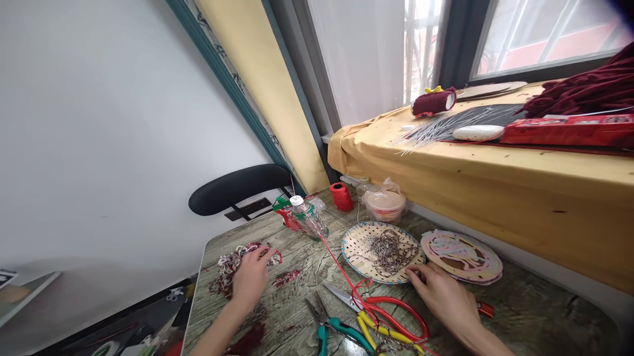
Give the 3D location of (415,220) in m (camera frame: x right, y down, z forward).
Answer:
(0.300, 0.169, 0.475)

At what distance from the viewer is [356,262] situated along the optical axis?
0.387 m

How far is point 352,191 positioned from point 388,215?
0.277m

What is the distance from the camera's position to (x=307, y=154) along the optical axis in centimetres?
59.9

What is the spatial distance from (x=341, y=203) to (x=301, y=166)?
245 millimetres

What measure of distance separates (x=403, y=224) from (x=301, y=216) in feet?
1.034

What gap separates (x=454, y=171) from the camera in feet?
0.830

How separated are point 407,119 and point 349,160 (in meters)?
0.243

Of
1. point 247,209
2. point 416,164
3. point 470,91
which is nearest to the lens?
point 416,164

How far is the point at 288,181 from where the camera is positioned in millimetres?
910

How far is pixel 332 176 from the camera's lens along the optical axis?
733 millimetres

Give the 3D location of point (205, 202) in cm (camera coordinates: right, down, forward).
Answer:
(-50.1, 14.2, 70.1)

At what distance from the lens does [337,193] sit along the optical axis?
0.523 meters

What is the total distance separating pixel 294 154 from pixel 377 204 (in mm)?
366

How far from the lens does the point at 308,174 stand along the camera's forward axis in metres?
0.664

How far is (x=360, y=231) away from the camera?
461mm

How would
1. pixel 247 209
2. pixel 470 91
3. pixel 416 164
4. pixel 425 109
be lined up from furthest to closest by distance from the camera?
pixel 247 209 → pixel 470 91 → pixel 425 109 → pixel 416 164

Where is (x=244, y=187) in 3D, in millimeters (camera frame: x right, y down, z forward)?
(-363, 63, 782)

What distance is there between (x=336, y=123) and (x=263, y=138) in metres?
0.337

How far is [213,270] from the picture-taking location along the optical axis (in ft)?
1.630

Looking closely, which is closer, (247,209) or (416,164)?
(416,164)

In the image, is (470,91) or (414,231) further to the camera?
(470,91)

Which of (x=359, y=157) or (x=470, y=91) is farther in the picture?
(x=470, y=91)
